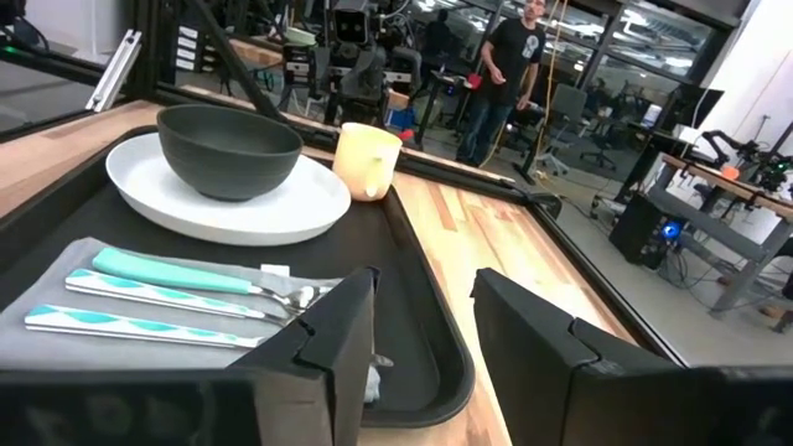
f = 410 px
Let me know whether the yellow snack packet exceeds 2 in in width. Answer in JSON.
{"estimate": null}
Determine the physical width of the pale cup. I need it in inches. Answer in JSON.
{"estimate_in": 3.3}
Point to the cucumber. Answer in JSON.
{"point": null}
